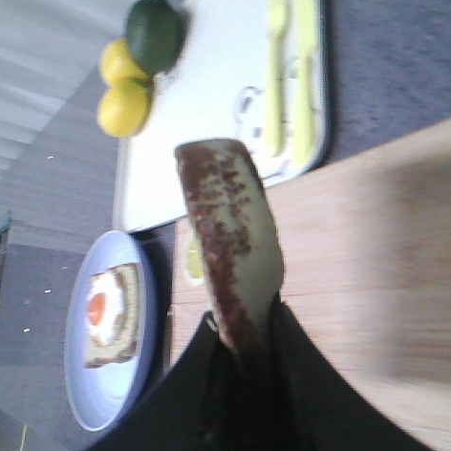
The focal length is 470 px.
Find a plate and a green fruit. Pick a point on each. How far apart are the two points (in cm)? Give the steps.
Plate: pixel (101, 393), depth ≈ 56.8 cm
Green fruit: pixel (154, 32), depth ≈ 53.4 cm
Difference in the image plane ≈ 42.5 cm
Depth difference = 56.8 - 53.4 = 3.4 cm
Distance = sqrt(difference in the image plane^2 + depth difference^2) = sqrt(42.5^2 + 3.4^2) = 42.6 cm
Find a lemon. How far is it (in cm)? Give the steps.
Pixel: (124, 104)
Edge pixels: (103, 129), (145, 87)
Apparent size = sqrt((145 - 103)^2 + (129 - 87)^2) = 59 px
Physical size ≈ 7.7 cm
Depth = focal length * physical size / apparent size = 470 * 7.7 / 59 = 61.3 cm
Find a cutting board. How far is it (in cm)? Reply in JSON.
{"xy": [413, 240], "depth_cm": 25.5}
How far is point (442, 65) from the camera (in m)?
0.282
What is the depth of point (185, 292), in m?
0.436
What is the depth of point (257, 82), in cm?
42.9
